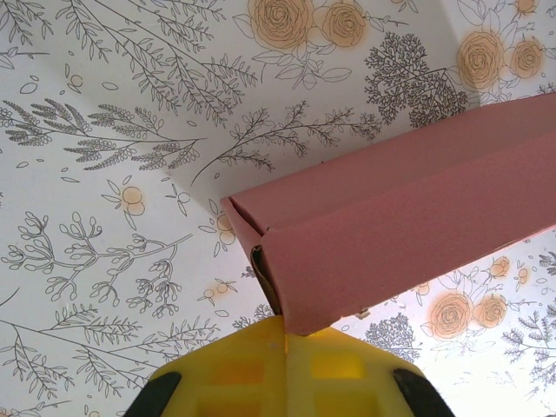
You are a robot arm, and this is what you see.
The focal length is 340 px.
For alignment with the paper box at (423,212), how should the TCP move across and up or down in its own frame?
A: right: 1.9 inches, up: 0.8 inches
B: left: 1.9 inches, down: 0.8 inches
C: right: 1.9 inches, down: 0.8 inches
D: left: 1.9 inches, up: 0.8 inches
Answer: A: right: 1.9 inches, up: 0.8 inches
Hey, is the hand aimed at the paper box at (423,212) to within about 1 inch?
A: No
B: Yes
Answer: A: No
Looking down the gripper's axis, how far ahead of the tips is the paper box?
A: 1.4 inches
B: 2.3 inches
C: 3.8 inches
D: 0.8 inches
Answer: A: 1.4 inches
